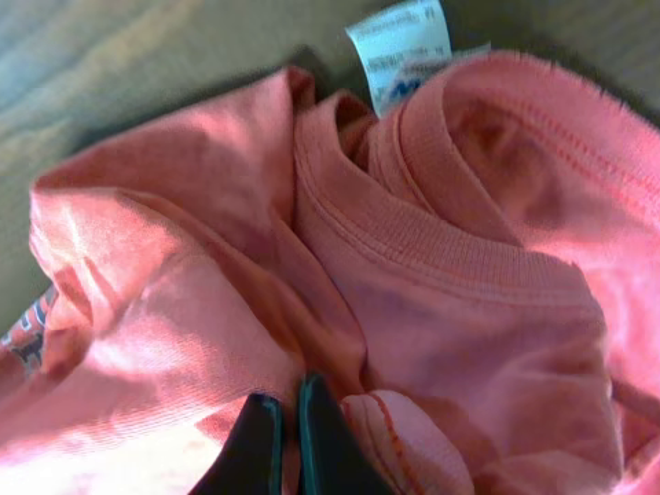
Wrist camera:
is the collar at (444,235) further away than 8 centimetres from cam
yes

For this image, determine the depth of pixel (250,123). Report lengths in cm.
16.7 centimetres

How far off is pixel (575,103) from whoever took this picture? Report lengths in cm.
14.6 centimetres

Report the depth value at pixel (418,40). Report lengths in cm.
15.6 centimetres

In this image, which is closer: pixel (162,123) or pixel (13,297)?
pixel (162,123)

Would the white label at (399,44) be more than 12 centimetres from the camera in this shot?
yes

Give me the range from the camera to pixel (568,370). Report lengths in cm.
15.1 centimetres

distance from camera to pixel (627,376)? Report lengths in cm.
16.3 centimetres

